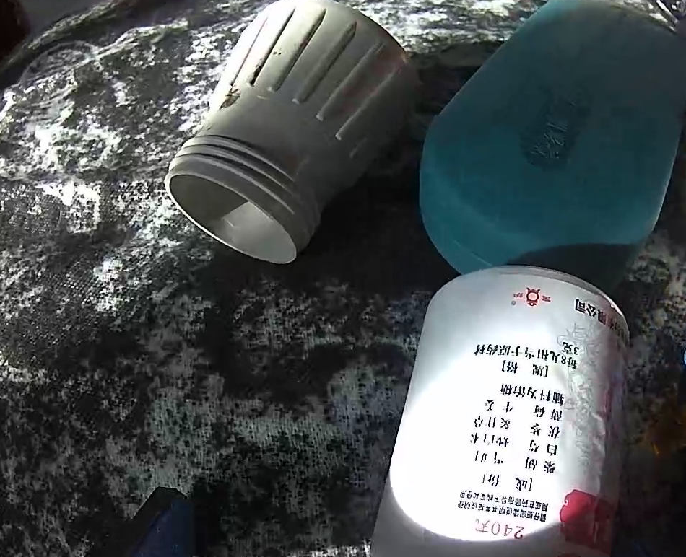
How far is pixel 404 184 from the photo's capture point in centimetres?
15.3

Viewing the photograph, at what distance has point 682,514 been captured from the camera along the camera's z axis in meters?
0.09

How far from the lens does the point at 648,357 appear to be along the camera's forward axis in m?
0.11

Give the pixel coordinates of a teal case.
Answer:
[551, 134]

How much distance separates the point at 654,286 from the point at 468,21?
156 millimetres

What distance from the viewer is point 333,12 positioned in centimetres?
11.8

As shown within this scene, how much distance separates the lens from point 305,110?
0.387ft

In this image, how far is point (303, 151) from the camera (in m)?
0.12

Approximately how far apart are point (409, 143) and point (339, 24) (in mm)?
54

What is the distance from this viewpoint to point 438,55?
0.20 meters

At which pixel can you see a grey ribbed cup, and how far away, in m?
(291, 120), 0.117 m

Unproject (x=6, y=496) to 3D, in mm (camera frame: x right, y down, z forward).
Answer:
(-111, 65, 123)

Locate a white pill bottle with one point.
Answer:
(508, 473)

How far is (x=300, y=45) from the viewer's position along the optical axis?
119 mm

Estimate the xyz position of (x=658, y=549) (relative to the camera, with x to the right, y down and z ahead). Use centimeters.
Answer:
(6.2, 5.2, 7.3)

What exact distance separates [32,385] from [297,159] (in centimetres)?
11.6
